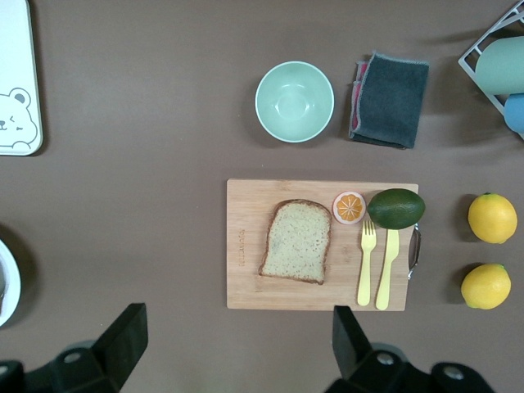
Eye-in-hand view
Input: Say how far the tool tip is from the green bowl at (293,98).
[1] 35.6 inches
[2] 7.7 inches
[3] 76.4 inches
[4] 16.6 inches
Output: 4
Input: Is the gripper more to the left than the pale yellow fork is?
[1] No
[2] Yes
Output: 2
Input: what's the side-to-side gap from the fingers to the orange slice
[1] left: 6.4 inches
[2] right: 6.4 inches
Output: 2
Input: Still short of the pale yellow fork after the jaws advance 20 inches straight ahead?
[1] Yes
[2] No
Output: 2
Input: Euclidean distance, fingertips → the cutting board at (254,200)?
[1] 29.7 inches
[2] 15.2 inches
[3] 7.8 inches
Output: 2
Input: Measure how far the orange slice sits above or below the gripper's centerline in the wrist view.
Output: Up: 0.2 inches
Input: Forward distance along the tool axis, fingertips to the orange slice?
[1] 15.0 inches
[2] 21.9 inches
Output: 1
